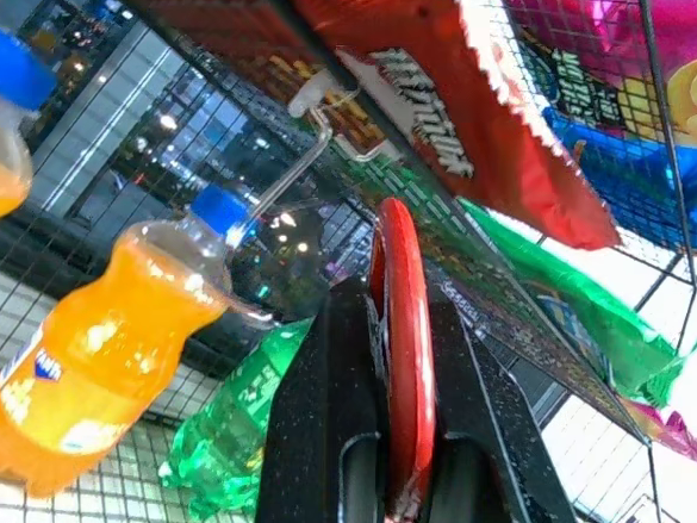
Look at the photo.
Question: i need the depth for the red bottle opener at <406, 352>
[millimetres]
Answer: 61 mm, roughly.

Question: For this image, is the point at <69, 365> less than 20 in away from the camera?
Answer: yes

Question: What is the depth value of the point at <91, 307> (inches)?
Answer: 8.2 in.

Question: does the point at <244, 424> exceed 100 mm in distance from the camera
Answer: yes

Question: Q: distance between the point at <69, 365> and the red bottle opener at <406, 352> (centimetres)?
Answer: Approximately 19.6 cm.

